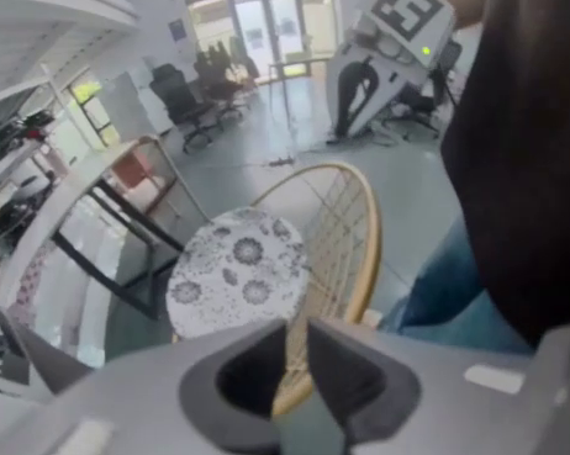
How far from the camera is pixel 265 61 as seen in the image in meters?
3.64

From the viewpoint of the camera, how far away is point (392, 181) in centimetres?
123.1

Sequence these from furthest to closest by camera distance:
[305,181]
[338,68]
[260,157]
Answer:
[260,157] > [305,181] > [338,68]

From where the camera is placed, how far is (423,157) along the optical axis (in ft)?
4.31

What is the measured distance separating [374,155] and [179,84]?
2.62m

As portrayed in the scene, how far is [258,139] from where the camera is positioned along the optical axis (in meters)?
2.08

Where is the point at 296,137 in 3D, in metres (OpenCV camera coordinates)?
(0.123, -0.988, 1.912)

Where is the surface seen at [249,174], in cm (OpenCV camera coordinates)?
(-32.2, -48.4, 164.9)

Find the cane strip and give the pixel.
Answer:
(295, 361)

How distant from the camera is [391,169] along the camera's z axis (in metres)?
1.31

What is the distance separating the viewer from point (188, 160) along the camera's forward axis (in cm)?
220.0

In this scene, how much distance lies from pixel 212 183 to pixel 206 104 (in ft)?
4.54

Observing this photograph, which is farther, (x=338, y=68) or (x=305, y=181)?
(x=305, y=181)

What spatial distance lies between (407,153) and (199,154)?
2.37m

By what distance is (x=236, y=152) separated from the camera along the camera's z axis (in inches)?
78.60

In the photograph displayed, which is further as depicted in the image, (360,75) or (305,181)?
(305,181)

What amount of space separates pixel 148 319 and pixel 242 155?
1.69 meters

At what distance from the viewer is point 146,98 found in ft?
9.73
